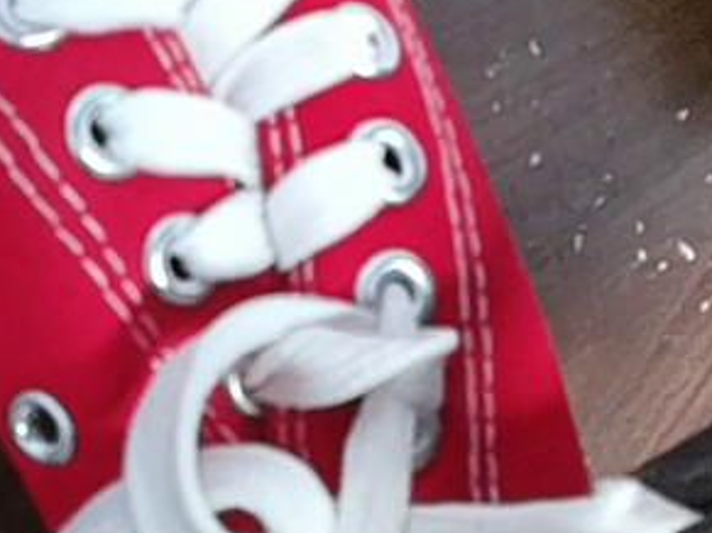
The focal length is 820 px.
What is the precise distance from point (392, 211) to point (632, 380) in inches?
4.82

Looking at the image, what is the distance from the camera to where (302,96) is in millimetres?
93

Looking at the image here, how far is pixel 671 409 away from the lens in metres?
0.203

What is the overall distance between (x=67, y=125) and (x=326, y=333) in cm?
3.3

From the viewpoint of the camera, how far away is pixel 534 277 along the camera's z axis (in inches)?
7.01

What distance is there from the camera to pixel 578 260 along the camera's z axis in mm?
188

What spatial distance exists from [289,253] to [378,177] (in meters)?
0.014

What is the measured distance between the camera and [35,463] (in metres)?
0.079

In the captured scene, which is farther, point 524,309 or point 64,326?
point 524,309

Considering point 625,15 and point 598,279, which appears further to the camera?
point 625,15

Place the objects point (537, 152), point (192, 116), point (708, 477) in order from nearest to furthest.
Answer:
point (708, 477), point (192, 116), point (537, 152)

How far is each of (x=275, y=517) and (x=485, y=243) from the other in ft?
0.150

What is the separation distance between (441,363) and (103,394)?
3.5 cm

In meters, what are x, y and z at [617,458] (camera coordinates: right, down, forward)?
(0.064, 0.044, 0.188)

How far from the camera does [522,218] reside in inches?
7.04

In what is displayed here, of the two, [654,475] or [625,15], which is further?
[625,15]

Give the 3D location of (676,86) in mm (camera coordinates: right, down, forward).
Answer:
(94, -54, 227)

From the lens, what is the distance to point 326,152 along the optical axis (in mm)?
93

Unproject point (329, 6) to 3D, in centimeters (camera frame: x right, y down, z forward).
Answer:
(-0.3, -3.2, 9.7)

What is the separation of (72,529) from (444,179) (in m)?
0.058

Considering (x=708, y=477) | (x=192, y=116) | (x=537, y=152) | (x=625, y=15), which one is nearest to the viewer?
(x=708, y=477)

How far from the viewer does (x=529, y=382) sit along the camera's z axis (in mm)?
100

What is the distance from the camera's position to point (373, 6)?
101 mm
